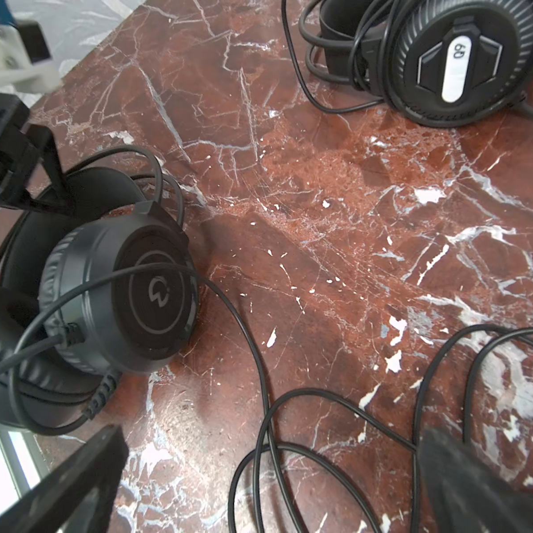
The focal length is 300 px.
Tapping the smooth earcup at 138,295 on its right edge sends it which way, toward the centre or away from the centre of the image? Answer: away from the centre
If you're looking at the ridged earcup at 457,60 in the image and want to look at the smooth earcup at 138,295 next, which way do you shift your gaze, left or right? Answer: left
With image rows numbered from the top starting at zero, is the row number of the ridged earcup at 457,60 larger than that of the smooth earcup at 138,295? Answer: no
